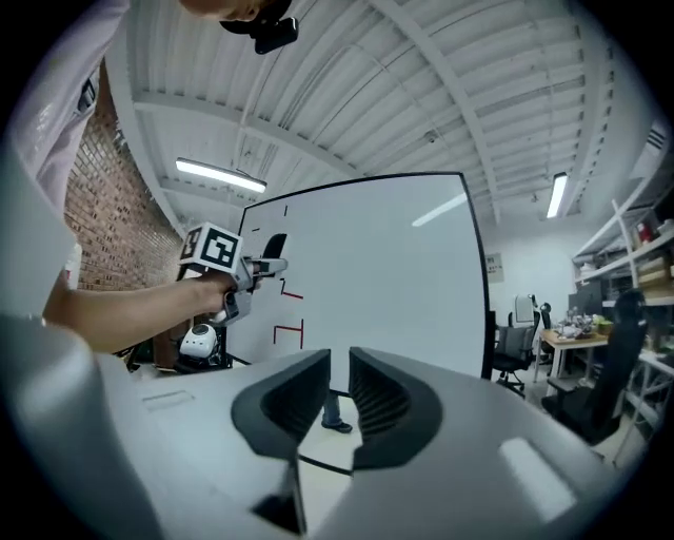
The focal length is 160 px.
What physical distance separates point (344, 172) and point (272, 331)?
1969mm

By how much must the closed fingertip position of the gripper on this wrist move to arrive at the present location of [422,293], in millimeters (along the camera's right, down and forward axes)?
(288, 29, 388)

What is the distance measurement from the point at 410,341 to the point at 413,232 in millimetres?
381

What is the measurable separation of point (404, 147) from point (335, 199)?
164.6 cm

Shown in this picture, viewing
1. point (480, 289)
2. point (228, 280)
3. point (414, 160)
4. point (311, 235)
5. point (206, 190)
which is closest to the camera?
point (228, 280)

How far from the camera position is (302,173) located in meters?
2.103

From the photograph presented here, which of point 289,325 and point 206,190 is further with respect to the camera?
point 206,190

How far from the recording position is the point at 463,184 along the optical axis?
515 millimetres

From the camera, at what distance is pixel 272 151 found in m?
1.675

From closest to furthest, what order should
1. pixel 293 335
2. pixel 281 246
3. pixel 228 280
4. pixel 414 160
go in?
pixel 228 280
pixel 281 246
pixel 293 335
pixel 414 160

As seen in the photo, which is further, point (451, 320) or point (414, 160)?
point (414, 160)

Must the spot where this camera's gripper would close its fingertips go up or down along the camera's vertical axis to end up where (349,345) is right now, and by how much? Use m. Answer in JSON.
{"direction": "down", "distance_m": 0.219}

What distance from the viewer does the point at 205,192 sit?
7.215 feet

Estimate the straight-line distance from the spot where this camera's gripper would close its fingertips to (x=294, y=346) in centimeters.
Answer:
58.5

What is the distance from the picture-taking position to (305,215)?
0.721 metres

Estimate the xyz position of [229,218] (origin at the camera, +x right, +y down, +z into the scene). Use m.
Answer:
(-2.548, -1.168, 3.191)

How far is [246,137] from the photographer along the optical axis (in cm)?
142.5

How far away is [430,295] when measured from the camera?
48.5 centimetres

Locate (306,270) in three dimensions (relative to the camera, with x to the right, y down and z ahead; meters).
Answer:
(-0.132, 0.006, 0.654)

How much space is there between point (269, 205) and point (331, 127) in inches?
52.14

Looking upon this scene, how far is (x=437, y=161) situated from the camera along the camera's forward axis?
1667 millimetres

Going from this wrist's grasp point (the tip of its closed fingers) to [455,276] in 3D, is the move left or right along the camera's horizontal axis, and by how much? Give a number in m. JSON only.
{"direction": "right", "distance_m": 0.402}

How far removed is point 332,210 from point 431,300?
532mm

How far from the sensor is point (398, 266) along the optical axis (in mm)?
540

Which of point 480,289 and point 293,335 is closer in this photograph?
point 480,289

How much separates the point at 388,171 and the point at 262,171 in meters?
1.814

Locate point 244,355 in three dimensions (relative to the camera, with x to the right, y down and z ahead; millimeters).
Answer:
(-469, 435, 673)
